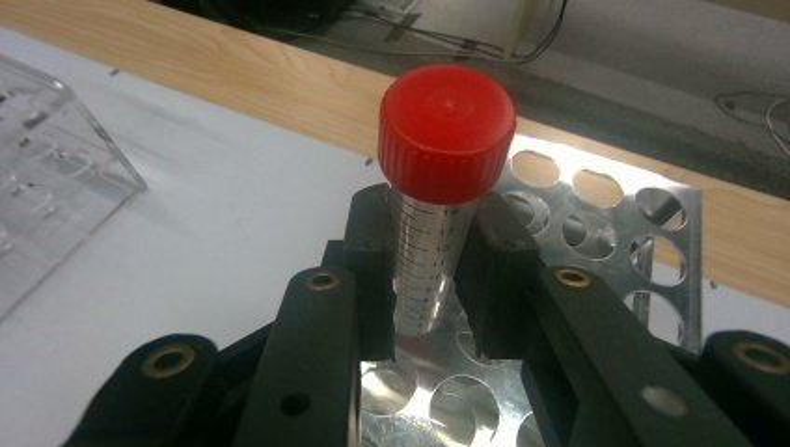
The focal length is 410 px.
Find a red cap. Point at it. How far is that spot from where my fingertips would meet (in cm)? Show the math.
Where the fingertips would meet: pixel (426, 247), depth ≈ 11.2 cm
Red cap: pixel (448, 112), depth ≈ 5.8 cm
Ahead = object depth - fingertip depth = 5.8 - 11.2 = -5.4 cm
Right of the fingertips ≈ -0.1 cm
Down from the fingertips ≈ -2.2 cm
Straight-line distance = √(ahead² + right² + down²) = √((-5.4)² + (-0.1)² + (-2.2)²) = 5.8 cm
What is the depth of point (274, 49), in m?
0.341
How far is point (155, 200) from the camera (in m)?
0.229
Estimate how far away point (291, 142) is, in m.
0.256
